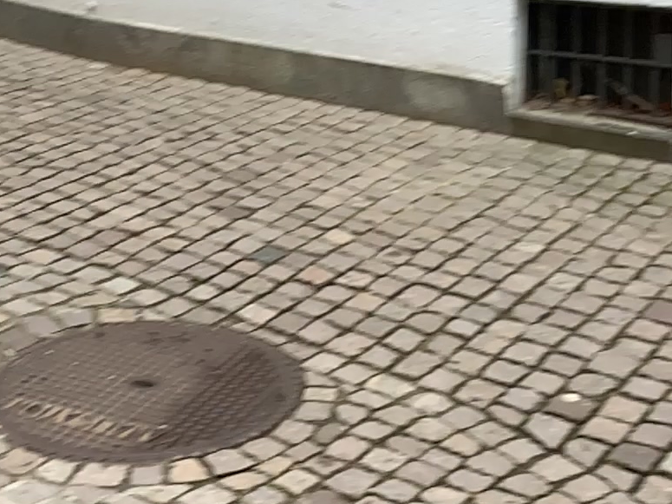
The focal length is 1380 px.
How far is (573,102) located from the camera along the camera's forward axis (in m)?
4.88

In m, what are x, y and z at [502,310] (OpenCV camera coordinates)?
(0.44, 0.16, 3.66)

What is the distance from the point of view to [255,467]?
2963mm

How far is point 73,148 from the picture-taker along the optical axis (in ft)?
16.1

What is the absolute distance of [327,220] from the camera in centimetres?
428

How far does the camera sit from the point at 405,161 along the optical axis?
4683mm

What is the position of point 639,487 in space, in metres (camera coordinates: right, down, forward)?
(0.62, 0.48, 2.86)

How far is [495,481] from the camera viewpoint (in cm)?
290

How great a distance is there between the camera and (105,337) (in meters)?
3.59

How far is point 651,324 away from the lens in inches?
139

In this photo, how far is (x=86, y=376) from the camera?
337 centimetres
